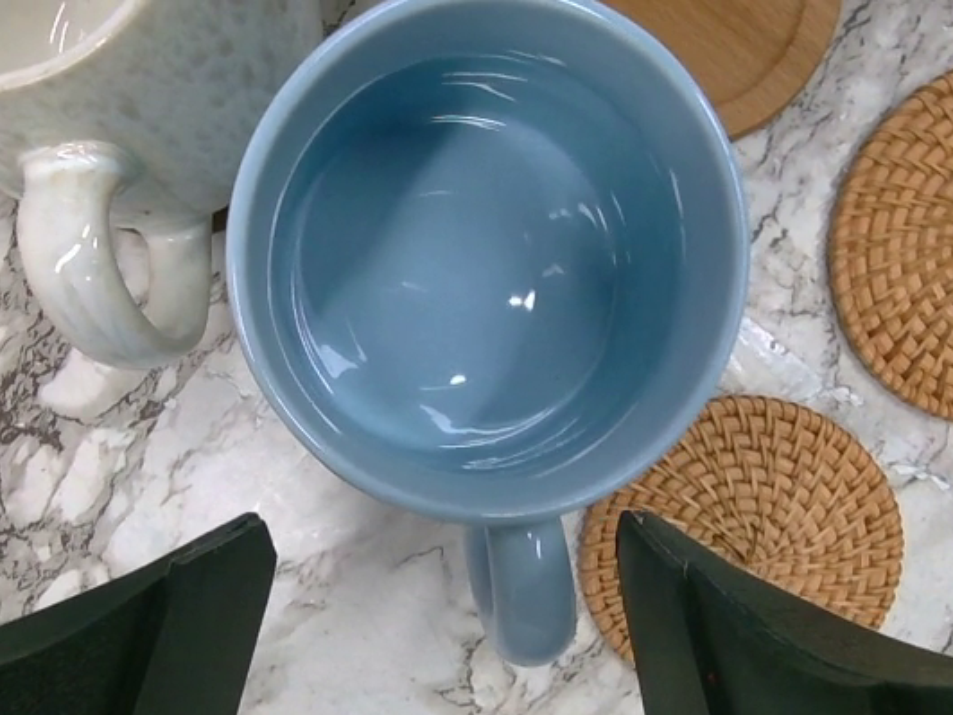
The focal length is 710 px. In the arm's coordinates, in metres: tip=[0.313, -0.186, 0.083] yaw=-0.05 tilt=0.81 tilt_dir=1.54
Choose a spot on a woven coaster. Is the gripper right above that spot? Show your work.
Woven coaster: at (939, 220)
Spot straight below the gripper: (455, 487)
Offset right in the picture ≈ 0.141 m
Offset up in the picture ≈ 0.078 m
Picture right, in the arm's axes = (cos(yaw), sin(yaw)) = (cos(-0.05), sin(-0.05)) = (0.999, -0.050)
Picture up, in the arm's axes = (-sin(yaw), cos(yaw)) = (0.050, 0.999)
Move = offset right * picture right + offset up * picture up = 0.141 * (0.999, -0.050) + 0.078 * (0.050, 0.999) = (0.145, 0.071) m
Target = tip + move = (0.313, -0.186) + (0.145, 0.071) = (0.458, -0.115) m
Distance to move = sqrt(0.145^2 + 0.071^2) = 0.161 m
Lined up (within 0.02 m)? 0.161 >= 0.02, so no
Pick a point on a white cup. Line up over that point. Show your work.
White cup: at (108, 112)
Spot straight below the gripper: (455, 487)
Offset right in the picture ≈ -0.058 m
Offset up in the picture ≈ 0.078 m
Picture right, in the arm's axes = (cos(yaw), sin(yaw)) = (cos(-0.05), sin(-0.05)) = (0.999, -0.050)
Picture up, in the arm's axes = (-sin(yaw), cos(yaw)) = (0.050, 0.999)
Move = offset right * picture right + offset up * picture up = -0.058 * (0.999, -0.050) + 0.078 * (0.050, 0.999) = (-0.054, 0.081) m
Target = tip + move = (0.313, -0.186) + (-0.054, 0.081) = (0.259, -0.105) m
Distance to move = sqrt((-0.054)^2 + 0.081^2) = 0.097 m
Lined up already (within 0.02 m)? 0.097 >= 0.02, so no
